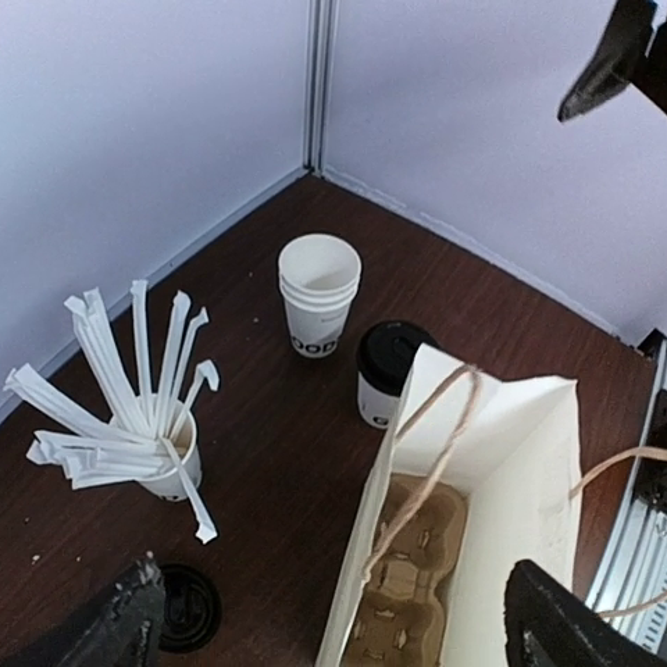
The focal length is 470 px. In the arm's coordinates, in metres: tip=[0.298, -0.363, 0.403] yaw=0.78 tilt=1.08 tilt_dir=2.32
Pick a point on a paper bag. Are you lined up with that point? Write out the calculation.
Paper bag: pixel (514, 466)
Going straight down, the gripper lands at: (314, 641)
Gap right in the image ~ 0.144 m
Gap up in the image ~ 0.114 m
Image right, in the arm's axes = (cos(yaw), sin(yaw)) = (cos(0.78), sin(0.78)) = (0.711, 0.703)
Image up, in the arm's axes = (-sin(yaw), cos(yaw)) = (-0.703, 0.711)
Move = gap right * image right + gap up * image up = 0.144 * (0.711, 0.703) + 0.114 * (-0.703, 0.711) = (0.022, 0.182) m
New position = tip + move = (0.298, -0.363) + (0.022, 0.182) = (0.320, -0.181) m
Distance to move = sqrt(0.022**2 + 0.182**2) = 0.183 m
Lined up (within 0.02 m)? 0.183 >= 0.02, so no
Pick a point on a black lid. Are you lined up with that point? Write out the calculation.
Black lid: pixel (388, 348)
Going straight down, the gripper lands at: (314, 641)
Gap right in the image ~ 0.065 m
Gap up in the image ~ 0.268 m
Image right, in the arm's axes = (cos(yaw), sin(yaw)) = (cos(0.78), sin(0.78)) = (0.711, 0.703)
Image up, in the arm's axes = (-sin(yaw), cos(yaw)) = (-0.703, 0.711)
Move = gap right * image right + gap up * image up = 0.065 * (0.711, 0.703) + 0.268 * (-0.703, 0.711) = (-0.142, 0.236) m
New position = tip + move = (0.298, -0.363) + (-0.142, 0.236) = (0.156, -0.127) m
Distance to move = sqrt((-0.142)**2 + 0.236**2) = 0.275 m
Lined up (within 0.02 m)? 0.275 >= 0.02, so no
